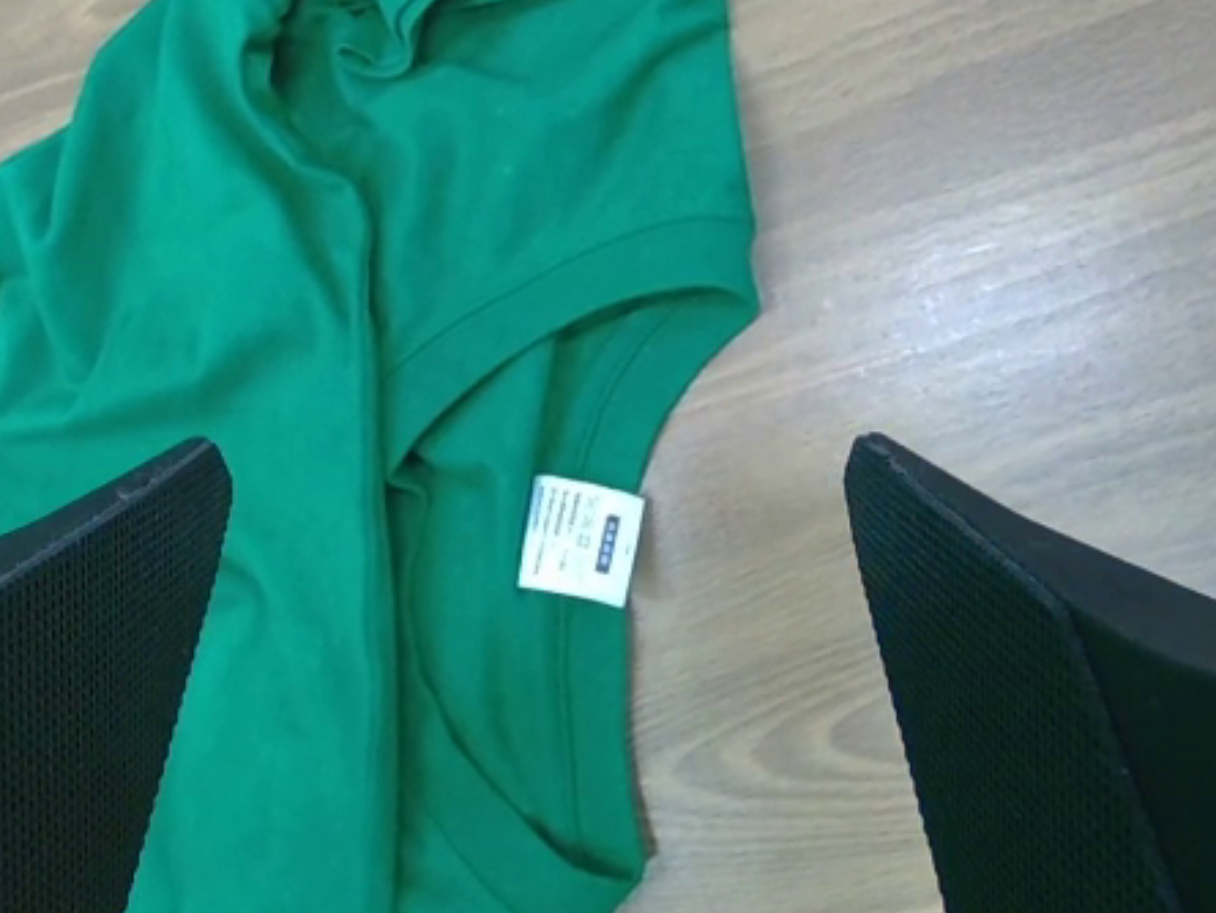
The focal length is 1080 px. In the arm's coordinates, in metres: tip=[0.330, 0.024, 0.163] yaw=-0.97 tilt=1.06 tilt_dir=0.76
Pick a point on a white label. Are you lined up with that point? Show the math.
White label: at (580, 539)
Spot straight below the gripper: (701, 478)
Offset right in the picture ≈ -0.032 m
Offset up in the picture ≈ -0.016 m
Picture right, in the arm's axes = (cos(yaw), sin(yaw)) = (cos(-0.97), sin(-0.97)) = (0.565, -0.825)
Picture up, in the arm's axes = (-sin(yaw), cos(yaw)) = (0.825, 0.565)
Move = offset right × picture right + offset up × picture up = -0.032 × (0.565, -0.825) + (-0.016) × (0.825, 0.565) = (-0.031, 0.017) m
New position = tip + move = (0.330, 0.024) + (-0.031, 0.017) = (0.299, 0.041) m
Length of the move = √((-0.031)² + 0.017²) = 0.035 m
Lined up (within 0.02 m)? 0.035 ≥ 0.02, so no
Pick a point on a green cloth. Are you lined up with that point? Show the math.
Green cloth: at (386, 217)
Spot straight below the gripper: (701, 478)
Offset right in the picture ≈ -0.086 m
Offset up in the picture ≈ 0.075 m
Picture right, in the arm's axes = (cos(yaw), sin(yaw)) = (cos(-0.97), sin(-0.97)) = (0.565, -0.825)
Picture up, in the arm's axes = (-sin(yaw), cos(yaw)) = (0.825, 0.565)
Move = offset right × picture right + offset up × picture up = -0.086 × (0.565, -0.825) + 0.075 × (0.825, 0.565) = (0.013, 0.113) m
New position = tip + move = (0.330, 0.024) + (0.013, 0.113) = (0.343, 0.137) m
Length of the move = √(0.013² + 0.113²) = 0.114 m
Lined up (within 0.02 m)? 0.114 ≥ 0.02, so no
